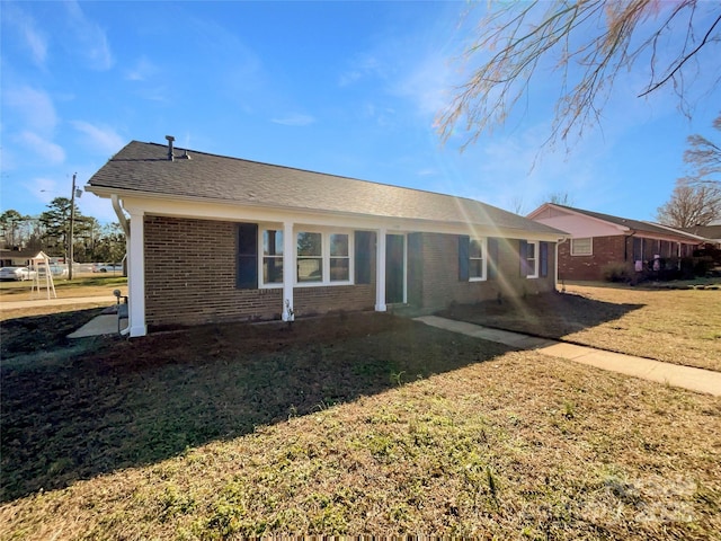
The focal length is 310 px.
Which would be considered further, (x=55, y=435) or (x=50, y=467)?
(x=55, y=435)

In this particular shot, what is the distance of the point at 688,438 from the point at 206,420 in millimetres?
4702

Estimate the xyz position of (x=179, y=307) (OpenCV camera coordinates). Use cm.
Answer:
(-388, 79, 674)

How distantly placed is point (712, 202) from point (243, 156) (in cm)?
5108

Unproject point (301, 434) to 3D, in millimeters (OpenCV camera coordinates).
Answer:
(-572, 1584, 3037)

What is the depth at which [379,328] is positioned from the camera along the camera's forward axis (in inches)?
293

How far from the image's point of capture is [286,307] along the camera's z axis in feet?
24.8

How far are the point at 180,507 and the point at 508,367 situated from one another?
14.8ft

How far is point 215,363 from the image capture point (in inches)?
196

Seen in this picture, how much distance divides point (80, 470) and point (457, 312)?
28.8ft

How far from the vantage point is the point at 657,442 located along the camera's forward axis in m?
2.88

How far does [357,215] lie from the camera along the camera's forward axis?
26.7ft

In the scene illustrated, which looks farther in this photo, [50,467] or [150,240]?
[150,240]

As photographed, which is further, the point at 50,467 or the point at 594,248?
the point at 594,248

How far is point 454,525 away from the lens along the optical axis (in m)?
1.98

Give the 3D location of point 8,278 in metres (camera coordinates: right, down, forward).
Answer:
(-32.67, 0.78, 29.16)

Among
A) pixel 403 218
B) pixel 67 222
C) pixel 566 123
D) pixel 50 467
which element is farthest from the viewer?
pixel 67 222

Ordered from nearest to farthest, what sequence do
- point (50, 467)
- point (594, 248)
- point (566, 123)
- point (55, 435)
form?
1. point (50, 467)
2. point (55, 435)
3. point (566, 123)
4. point (594, 248)

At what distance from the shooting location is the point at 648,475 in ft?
7.96

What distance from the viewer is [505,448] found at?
2.80 metres

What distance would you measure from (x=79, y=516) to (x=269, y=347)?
3.74 m

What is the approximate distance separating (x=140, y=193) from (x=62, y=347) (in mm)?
3230

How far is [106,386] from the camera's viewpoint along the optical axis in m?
4.17
